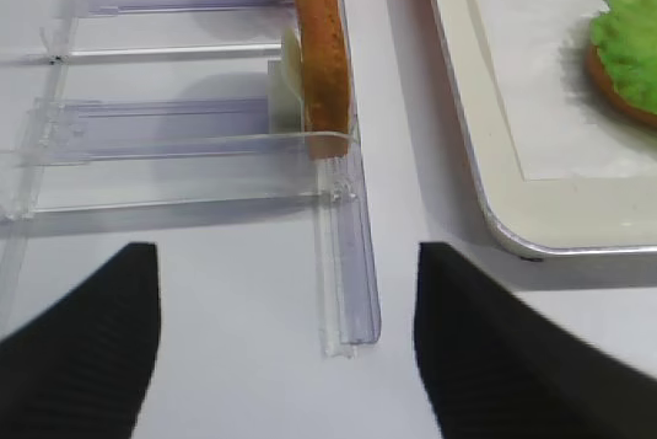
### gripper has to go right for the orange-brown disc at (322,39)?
yes

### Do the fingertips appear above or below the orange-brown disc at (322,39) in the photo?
below

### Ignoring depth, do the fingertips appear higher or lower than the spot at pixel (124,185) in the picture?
lower

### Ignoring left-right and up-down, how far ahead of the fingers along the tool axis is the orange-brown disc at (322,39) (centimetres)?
roughly 14.8 cm

